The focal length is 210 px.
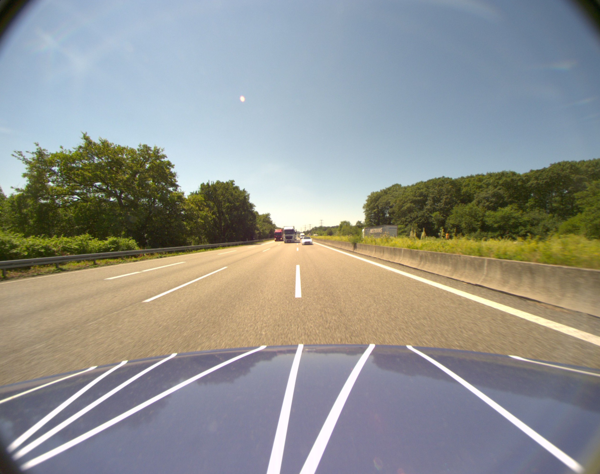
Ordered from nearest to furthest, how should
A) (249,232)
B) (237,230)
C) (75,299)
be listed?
(75,299)
(237,230)
(249,232)

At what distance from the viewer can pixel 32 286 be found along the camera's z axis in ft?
26.7

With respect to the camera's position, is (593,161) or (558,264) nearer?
(558,264)

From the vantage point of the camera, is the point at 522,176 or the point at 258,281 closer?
the point at 258,281

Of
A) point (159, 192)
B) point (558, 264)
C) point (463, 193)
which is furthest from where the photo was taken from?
point (463, 193)

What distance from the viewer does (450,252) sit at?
7374 mm

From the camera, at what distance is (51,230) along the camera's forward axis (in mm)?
26352

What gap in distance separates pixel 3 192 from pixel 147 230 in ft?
49.6

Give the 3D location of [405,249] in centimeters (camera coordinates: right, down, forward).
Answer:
(527, 53, 1060)

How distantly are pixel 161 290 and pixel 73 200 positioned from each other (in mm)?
31014

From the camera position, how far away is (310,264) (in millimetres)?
12127

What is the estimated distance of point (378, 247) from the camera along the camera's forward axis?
13207 mm

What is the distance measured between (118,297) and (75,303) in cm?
88

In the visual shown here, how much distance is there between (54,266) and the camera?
12273mm

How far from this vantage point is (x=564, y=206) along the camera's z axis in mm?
73418

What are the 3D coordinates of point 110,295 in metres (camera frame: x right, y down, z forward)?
(-5.80, 1.72, 6.42)

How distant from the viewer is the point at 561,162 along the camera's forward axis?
76316mm

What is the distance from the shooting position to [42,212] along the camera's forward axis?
24383mm

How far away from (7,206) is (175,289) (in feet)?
106

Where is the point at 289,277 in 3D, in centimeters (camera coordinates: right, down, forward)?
(-47, 154, 859)

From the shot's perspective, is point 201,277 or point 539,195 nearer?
point 201,277

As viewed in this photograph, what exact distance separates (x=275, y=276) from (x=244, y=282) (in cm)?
134

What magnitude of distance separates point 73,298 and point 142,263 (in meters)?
10.0
